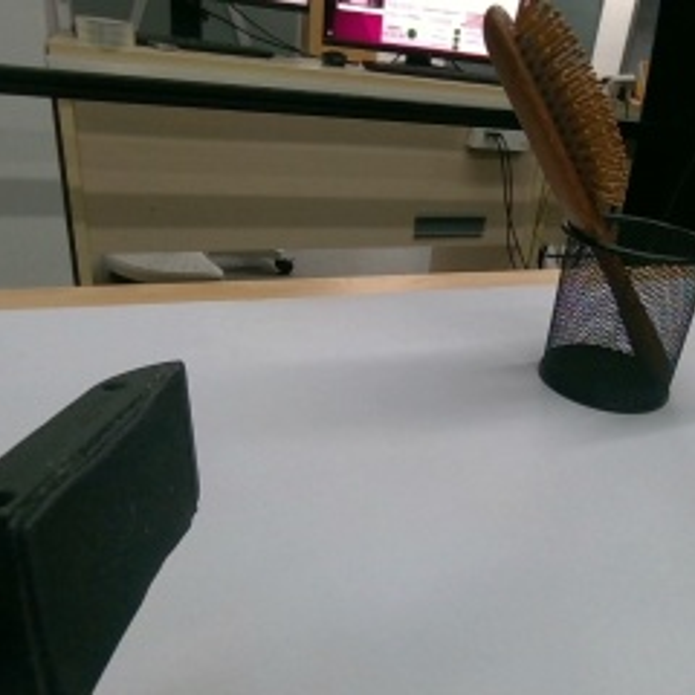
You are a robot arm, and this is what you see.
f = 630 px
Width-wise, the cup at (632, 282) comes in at 0.075 meters.
